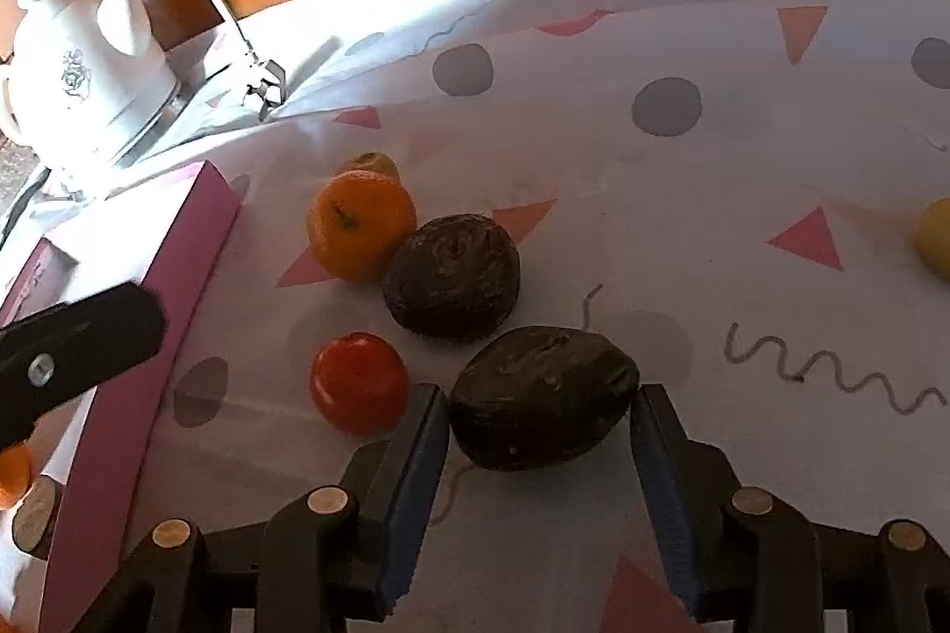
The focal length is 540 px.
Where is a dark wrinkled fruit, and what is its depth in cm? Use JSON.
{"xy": [542, 394], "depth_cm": 11.1}
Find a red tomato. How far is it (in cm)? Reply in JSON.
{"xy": [357, 371], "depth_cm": 14.2}
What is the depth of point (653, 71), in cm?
22.9
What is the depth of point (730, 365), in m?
0.143
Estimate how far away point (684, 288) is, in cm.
16.4
